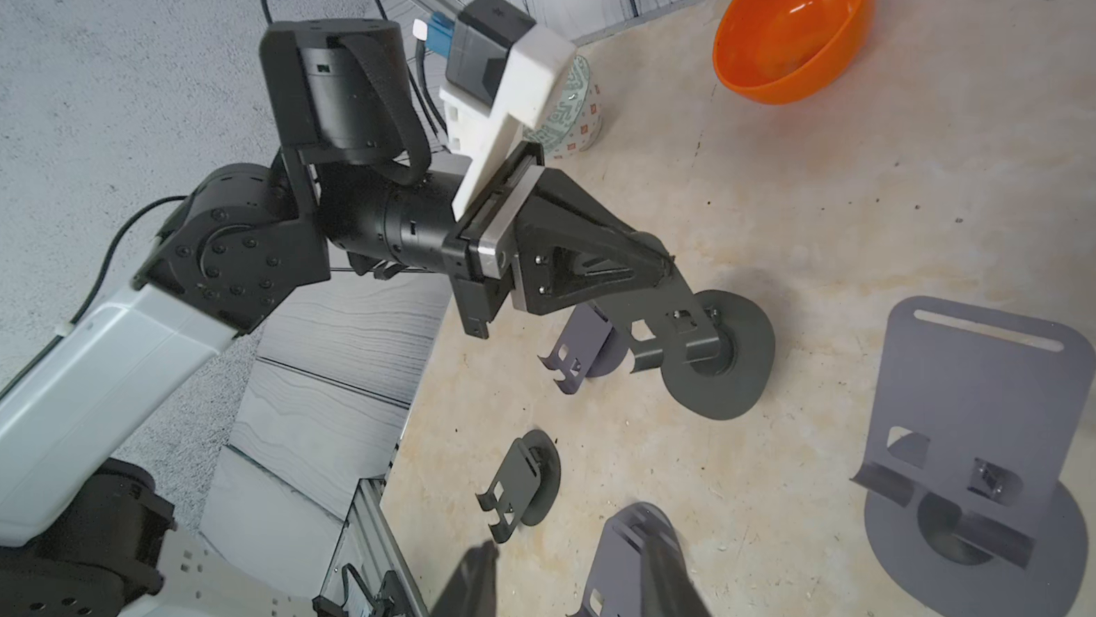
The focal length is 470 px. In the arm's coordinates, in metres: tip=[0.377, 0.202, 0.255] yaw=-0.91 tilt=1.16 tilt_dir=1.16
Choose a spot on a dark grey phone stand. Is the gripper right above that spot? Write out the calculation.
Dark grey phone stand: pixel (721, 352)
Spot straight below the gripper: (917, 553)
Error right in the image ≈ -0.062 m
Error up in the image ≈ 0.103 m
Image right, in the arm's axes = (cos(yaw), sin(yaw)) = (cos(-0.91), sin(-0.91)) = (0.614, -0.790)
Image up, in the arm's axes = (-sin(yaw), cos(yaw)) = (0.790, 0.614)
Move = error right · image right + error up · image up = -0.062 · (0.614, -0.790) + 0.103 · (0.790, 0.614) = (0.043, 0.112) m
Goal = tip + move = (0.377, 0.202) + (0.043, 0.112) = (0.420, 0.314) m
Distance to move = √(0.043² + 0.112²) = 0.120 m
Lined up (within 0.02 m)? 0.120 ≥ 0.02, so no
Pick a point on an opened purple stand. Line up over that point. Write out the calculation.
Opened purple stand: pixel (980, 425)
Spot straight below the gripper: (917, 553)
Error right in the image ≈ 0.052 m
Error up in the image ≈ 0.039 m
Image right, in the arm's axes = (cos(yaw), sin(yaw)) = (cos(-0.91), sin(-0.91)) = (0.614, -0.790)
Image up, in the arm's axes = (-sin(yaw), cos(yaw)) = (0.790, 0.614)
Move = error right · image right + error up · image up = 0.052 · (0.614, -0.790) + 0.039 · (0.790, 0.614) = (0.063, -0.017) m
Goal = tip + move = (0.377, 0.202) + (0.063, -0.017) = (0.440, 0.185) m
Distance to move = √(0.063² + (-0.017)²) = 0.065 m
Lined up already (within 0.02 m)? 0.065 ≥ 0.02, so no
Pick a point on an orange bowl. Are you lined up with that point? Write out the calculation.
Orange bowl: pixel (794, 18)
Spot straight below the gripper: (917, 553)
Error right in the image ≈ 0.024 m (measured parallel to the ground, though from here the point appears left of the landing spot)
Error up in the image ≈ 0.337 m
Image right, in the arm's axes = (cos(yaw), sin(yaw)) = (cos(-0.91), sin(-0.91)) = (0.614, -0.790)
Image up, in the arm's axes = (-sin(yaw), cos(yaw)) = (0.790, 0.614)
Move = error right · image right + error up · image up = 0.024 · (0.614, -0.790) + 0.337 · (0.790, 0.614) = (0.281, 0.188) m
Goal = tip + move = (0.377, 0.202) + (0.281, 0.188) = (0.658, 0.390) m
Distance to move = √(0.281² + 0.188²) = 0.338 m
Lined up (within 0.02 m)? 0.338 ≥ 0.02, so no
